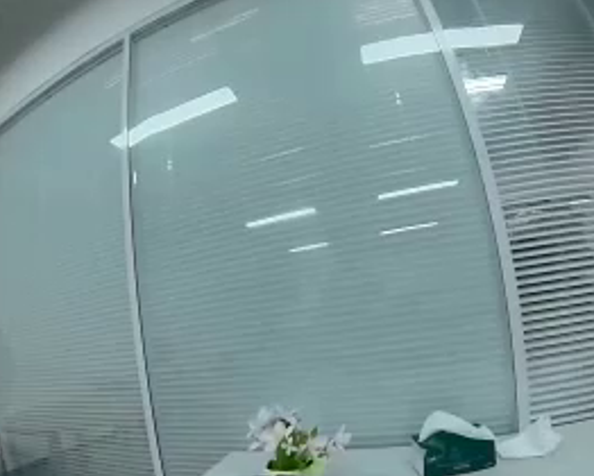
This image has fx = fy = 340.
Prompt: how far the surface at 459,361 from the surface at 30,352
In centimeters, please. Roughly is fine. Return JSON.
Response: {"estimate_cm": 153}

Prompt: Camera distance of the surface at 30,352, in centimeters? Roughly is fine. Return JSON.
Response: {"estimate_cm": 111}

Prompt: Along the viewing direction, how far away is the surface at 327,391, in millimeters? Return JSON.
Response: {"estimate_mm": 806}

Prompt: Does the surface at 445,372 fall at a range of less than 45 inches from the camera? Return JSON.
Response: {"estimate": true}

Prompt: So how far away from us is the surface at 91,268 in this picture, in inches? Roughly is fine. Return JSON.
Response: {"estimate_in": 43}

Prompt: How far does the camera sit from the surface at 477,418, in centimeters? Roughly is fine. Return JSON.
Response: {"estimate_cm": 70}

